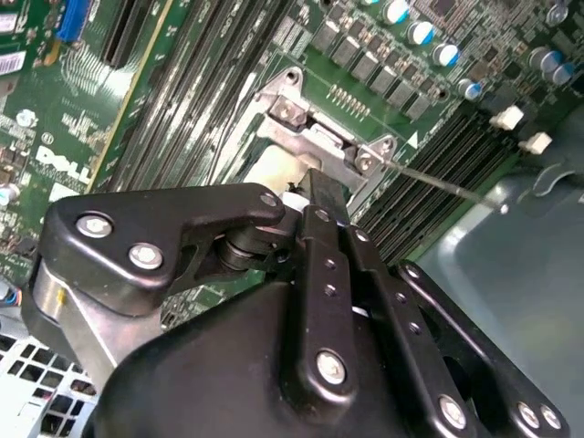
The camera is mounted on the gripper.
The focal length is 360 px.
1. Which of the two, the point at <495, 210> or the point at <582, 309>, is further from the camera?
The point at <495, 210> is further away.
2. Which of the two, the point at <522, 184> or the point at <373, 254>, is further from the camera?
The point at <522, 184> is further away.
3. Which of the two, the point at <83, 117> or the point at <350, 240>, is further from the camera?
The point at <83, 117> is further away.
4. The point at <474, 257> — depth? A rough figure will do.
185 mm or so.
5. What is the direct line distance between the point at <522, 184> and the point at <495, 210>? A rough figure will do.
About 17 mm.
